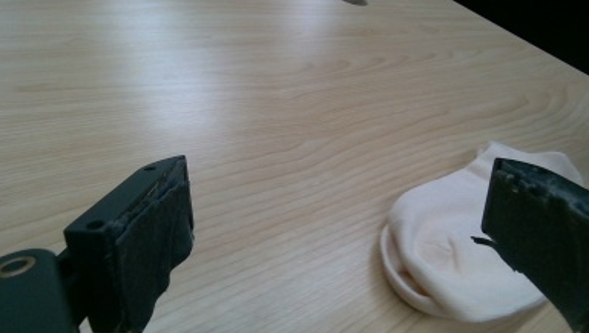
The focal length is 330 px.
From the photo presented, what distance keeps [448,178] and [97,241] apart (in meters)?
0.201

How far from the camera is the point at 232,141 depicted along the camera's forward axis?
0.209m

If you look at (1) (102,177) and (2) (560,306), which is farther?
(1) (102,177)

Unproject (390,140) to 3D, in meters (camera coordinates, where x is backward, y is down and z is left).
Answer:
(-0.246, -0.019, -0.071)

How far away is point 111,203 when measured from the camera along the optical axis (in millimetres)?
70

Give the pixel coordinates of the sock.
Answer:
(453,252)

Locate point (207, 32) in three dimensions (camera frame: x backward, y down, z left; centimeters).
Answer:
(-30.6, -12.2, 7.9)

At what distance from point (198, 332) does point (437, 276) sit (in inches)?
4.12

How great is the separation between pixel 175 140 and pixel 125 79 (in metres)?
0.072

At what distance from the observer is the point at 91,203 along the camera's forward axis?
159mm

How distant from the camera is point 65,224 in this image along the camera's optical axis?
14.9cm

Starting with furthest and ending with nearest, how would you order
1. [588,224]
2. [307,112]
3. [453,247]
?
1. [307,112]
2. [453,247]
3. [588,224]

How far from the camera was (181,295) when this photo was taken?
13.7 cm

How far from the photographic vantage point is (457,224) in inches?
7.05

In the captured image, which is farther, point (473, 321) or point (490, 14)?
point (490, 14)

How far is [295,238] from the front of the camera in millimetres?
168

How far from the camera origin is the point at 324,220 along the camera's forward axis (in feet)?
0.589

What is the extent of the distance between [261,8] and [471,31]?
12.90 inches
